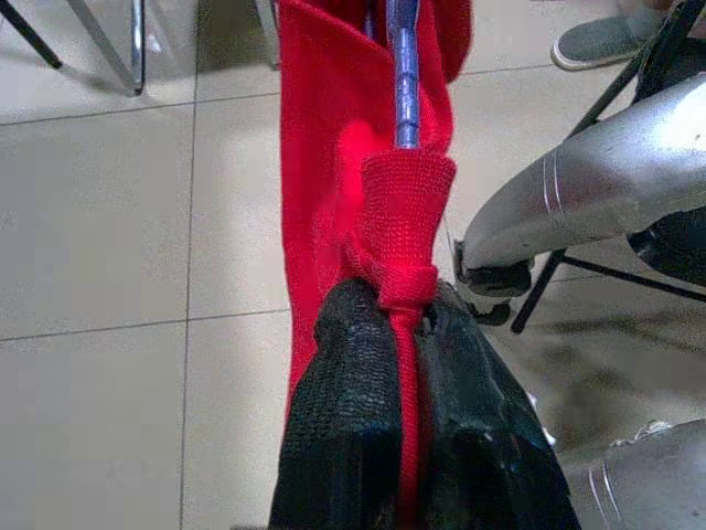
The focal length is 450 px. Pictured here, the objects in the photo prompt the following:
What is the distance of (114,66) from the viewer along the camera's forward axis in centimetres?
99.6

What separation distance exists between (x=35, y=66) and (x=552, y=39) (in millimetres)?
1329

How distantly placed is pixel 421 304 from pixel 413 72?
48mm

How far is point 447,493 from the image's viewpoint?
2.28 inches

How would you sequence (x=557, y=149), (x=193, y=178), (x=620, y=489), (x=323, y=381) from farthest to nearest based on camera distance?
(x=193, y=178), (x=557, y=149), (x=620, y=489), (x=323, y=381)

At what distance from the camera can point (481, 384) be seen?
6.1cm

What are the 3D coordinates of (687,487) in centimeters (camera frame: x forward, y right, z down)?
(26.7, 19.6, 12.9)

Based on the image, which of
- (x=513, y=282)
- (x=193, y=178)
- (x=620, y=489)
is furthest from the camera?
(x=193, y=178)

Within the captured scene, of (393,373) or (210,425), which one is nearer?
(393,373)

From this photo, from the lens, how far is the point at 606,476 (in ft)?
1.055

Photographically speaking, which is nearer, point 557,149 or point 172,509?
point 557,149

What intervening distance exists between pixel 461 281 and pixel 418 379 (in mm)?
581

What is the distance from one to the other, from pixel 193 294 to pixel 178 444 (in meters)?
0.287

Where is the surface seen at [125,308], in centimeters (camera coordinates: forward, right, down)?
(91.6, -47.9, 8.1)

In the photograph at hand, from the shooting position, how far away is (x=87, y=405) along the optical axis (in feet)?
2.805

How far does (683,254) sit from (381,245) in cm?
59.4

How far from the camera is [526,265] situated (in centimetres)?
54.7

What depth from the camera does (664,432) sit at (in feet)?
0.985

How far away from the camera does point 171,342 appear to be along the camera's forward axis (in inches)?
35.02

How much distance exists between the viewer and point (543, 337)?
2.884 feet

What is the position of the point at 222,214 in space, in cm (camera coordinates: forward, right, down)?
(97.4, -29.6, -11.7)

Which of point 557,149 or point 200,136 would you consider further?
point 200,136

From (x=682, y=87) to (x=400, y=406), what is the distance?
0.363 meters
